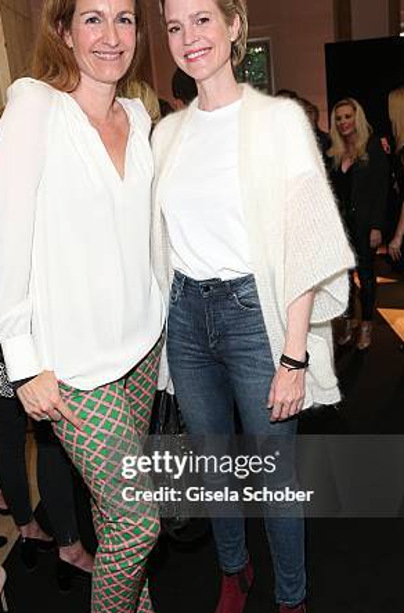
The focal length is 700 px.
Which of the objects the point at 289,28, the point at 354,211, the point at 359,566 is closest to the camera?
the point at 359,566

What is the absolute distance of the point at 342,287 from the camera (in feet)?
5.71

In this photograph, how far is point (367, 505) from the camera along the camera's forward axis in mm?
2746

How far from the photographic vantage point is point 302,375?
66.5 inches

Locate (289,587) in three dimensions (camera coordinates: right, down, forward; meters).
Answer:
(0.24, 0.77, 1.90)

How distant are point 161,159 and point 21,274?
0.50 m

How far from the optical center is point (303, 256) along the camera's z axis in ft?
5.27

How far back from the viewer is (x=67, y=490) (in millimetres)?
2265

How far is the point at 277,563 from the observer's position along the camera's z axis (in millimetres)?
1891

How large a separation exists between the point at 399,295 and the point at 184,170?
5.12 m

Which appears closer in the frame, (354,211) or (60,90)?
(60,90)

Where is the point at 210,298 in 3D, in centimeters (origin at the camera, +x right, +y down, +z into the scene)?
(2, -2, 173)

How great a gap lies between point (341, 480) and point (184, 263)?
1619 mm

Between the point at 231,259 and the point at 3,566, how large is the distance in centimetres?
160

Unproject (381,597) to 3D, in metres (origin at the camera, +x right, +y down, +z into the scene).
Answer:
(0.57, 0.92, 2.21)

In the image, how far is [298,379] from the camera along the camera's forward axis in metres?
1.68

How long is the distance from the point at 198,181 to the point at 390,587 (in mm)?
1467

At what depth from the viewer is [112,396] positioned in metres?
1.63

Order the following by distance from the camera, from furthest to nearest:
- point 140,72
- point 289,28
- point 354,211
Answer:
point 289,28
point 354,211
point 140,72

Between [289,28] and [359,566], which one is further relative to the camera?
[289,28]

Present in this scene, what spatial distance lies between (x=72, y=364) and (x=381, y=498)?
1.70 m

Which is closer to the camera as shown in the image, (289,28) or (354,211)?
(354,211)

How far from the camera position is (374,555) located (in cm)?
244
